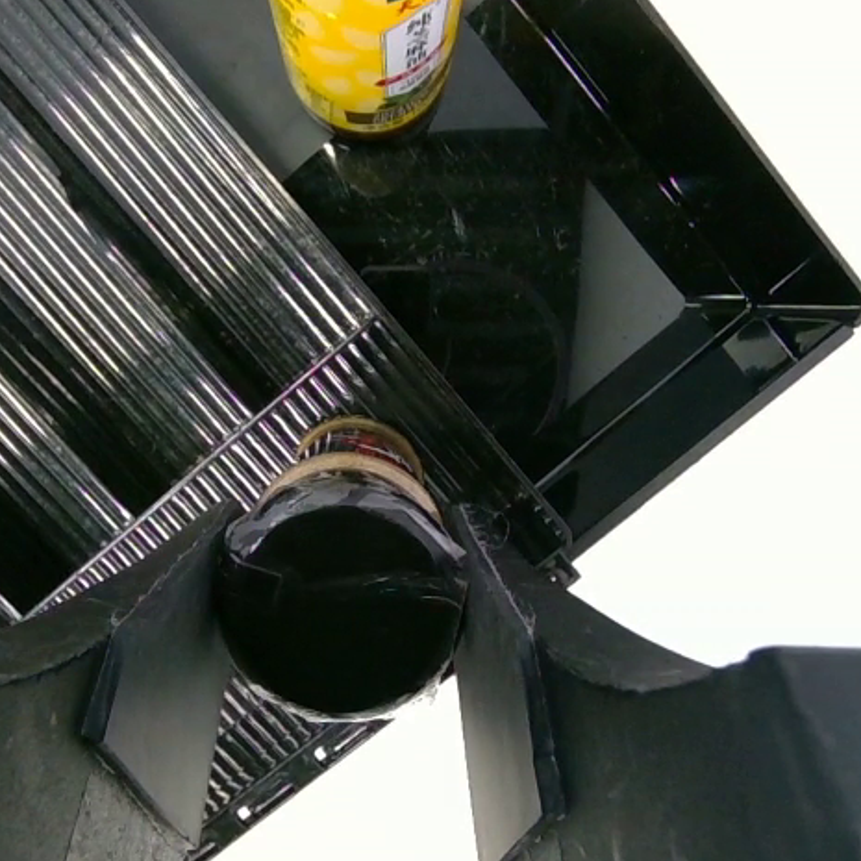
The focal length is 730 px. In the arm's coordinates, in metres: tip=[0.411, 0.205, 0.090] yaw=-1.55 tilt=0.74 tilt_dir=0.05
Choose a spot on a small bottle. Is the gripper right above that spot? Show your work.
Small bottle: at (341, 591)
Where the gripper would land: (344, 521)
Gap right in the picture ≈ 0.002 m
Gap up in the picture ≈ -0.003 m
Picture right, in the arm's axes = (cos(yaw), sin(yaw)) = (cos(-1.55), sin(-1.55)) = (0.021, -1.000)
Picture up, in the arm's axes = (-sin(yaw), cos(yaw)) = (1.000, 0.021)
Move = gap right * picture right + gap up * picture up = 0.002 * (0.021, -1.000) + (-0.003) * (1.000, 0.021) = (-0.003, -0.002) m
New position = tip + move = (0.411, 0.205) + (-0.003, -0.002) = (0.408, 0.203) m
Distance to move = sqrt((-0.003)^2 + (-0.002)^2) = 0.004 m
Lined up (within 0.02 m)? 0.004 < 0.02, so yes
